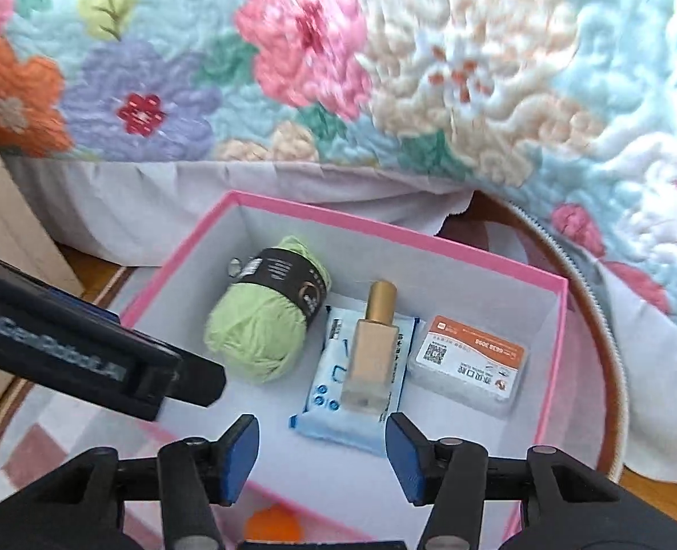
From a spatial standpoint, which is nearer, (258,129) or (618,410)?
(618,410)

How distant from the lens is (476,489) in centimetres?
6.9

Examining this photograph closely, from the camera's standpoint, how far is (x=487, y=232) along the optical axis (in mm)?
342

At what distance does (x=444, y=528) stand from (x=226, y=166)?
35.4 cm

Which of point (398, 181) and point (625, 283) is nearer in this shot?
point (625, 283)

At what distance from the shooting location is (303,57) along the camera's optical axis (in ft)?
0.952

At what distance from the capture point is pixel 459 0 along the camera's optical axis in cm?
16.2

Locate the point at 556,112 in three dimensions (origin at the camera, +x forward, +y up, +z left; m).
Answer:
(0.176, 0.080, -0.104)

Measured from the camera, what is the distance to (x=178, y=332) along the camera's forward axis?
304 millimetres

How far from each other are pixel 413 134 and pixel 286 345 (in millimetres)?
169

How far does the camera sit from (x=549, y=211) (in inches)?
9.40

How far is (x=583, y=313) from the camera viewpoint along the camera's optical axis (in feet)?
0.821

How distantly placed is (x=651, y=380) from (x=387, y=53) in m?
0.255

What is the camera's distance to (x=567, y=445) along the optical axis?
271 mm

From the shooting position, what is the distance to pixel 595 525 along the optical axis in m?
0.051

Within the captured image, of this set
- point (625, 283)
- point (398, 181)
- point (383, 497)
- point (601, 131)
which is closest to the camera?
point (601, 131)

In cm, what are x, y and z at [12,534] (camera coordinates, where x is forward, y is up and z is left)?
(4.4, -4.0, 5.2)

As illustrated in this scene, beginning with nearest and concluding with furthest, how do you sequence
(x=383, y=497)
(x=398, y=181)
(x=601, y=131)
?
1. (x=601, y=131)
2. (x=383, y=497)
3. (x=398, y=181)

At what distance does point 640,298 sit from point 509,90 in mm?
141

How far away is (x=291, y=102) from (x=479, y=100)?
0.165 metres

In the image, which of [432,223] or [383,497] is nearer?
[383,497]

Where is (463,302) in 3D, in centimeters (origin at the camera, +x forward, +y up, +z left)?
(30.1, -1.9, -9.0)

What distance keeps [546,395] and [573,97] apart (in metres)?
0.151
